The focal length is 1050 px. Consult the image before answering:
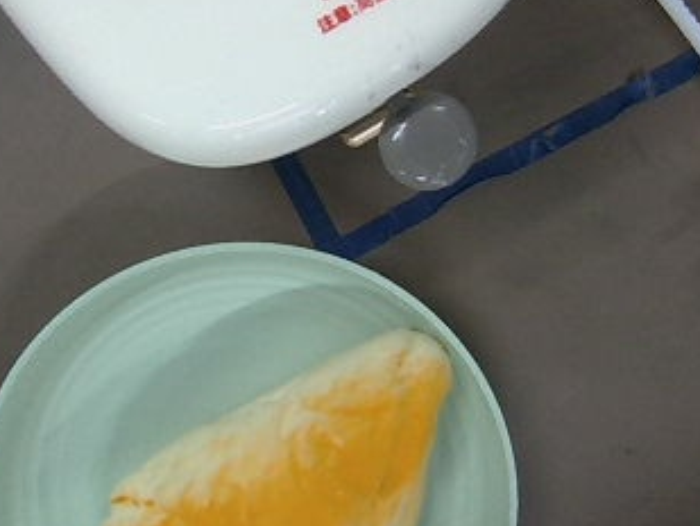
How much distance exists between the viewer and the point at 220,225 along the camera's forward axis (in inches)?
15.64

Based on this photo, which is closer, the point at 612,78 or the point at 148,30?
the point at 148,30

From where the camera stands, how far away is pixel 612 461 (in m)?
0.425

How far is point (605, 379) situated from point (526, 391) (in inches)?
1.23

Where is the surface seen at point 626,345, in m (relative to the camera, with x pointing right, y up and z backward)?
(0.107, -0.032, -0.418)

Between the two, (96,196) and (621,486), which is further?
(621,486)

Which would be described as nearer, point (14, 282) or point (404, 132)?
point (404, 132)

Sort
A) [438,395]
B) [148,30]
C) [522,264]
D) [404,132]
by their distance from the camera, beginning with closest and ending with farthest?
[148,30]
[404,132]
[438,395]
[522,264]

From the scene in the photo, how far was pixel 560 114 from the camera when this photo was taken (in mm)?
400

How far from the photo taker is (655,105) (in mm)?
403

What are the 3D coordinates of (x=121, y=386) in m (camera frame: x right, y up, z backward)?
(-0.087, -0.047, -0.400)

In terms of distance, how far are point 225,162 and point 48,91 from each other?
165 millimetres

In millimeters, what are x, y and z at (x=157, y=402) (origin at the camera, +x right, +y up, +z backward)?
(-74, -53, -403)

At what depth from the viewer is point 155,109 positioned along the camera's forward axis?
237 mm

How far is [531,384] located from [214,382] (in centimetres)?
12.3

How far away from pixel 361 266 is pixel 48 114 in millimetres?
131

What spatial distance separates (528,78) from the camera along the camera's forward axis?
1.302 ft

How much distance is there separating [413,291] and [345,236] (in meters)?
0.034

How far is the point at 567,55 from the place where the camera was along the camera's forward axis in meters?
0.396

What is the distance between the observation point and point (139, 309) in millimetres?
392

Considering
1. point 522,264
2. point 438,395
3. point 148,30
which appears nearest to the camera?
point 148,30

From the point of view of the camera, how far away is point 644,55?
399 millimetres

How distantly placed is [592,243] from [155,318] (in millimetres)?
169
